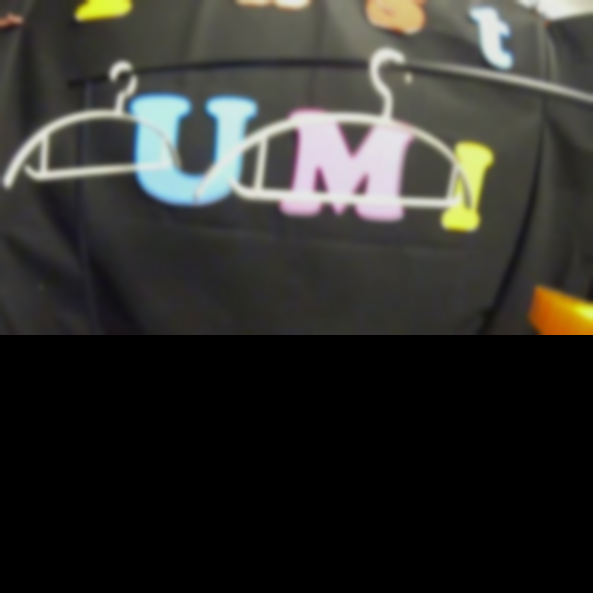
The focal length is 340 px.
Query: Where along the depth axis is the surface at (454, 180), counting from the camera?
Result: About 88.3 cm.
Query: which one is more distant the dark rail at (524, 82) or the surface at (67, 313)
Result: It's the surface at (67, 313).
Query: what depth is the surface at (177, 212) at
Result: Close to 77.1 cm.
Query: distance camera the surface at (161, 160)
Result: Depth: 79.2 cm.
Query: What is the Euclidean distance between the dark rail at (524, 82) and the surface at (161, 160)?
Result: Straight line: 78.2 cm.
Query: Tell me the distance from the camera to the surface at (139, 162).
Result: The depth is 77.8 cm.
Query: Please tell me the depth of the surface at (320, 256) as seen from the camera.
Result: 82.4 cm or so.
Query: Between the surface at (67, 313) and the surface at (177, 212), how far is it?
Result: About 53.2 cm.
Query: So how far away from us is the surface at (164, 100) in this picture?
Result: Roughly 79.3 cm from the viewpoint.
